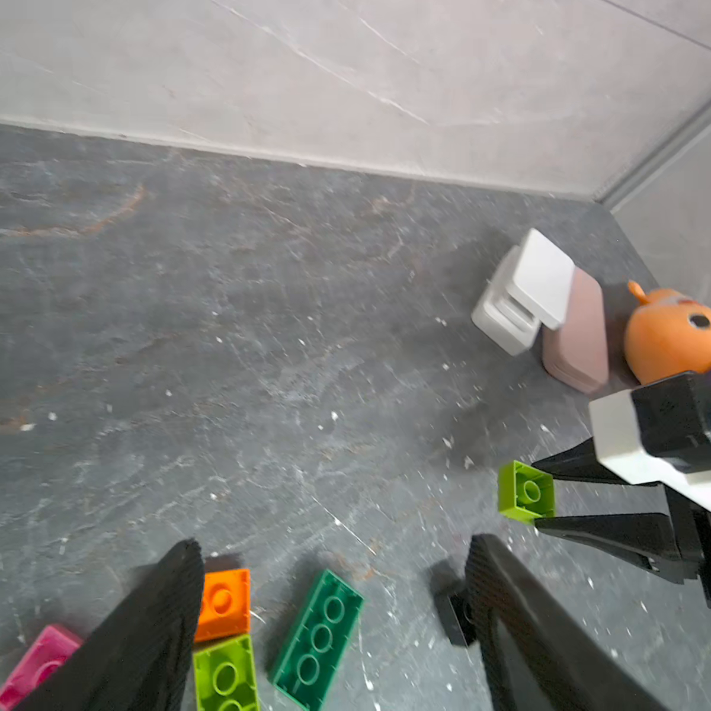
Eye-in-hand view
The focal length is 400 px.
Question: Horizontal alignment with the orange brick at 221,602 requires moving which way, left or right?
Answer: Left.

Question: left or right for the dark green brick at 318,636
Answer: Left.

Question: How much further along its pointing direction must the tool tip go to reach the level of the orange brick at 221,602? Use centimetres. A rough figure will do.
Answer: 9 cm.

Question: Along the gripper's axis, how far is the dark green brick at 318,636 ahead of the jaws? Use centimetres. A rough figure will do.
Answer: 8 cm.

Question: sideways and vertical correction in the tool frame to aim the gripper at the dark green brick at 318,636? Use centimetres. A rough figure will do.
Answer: 1 cm left, 18 cm down.

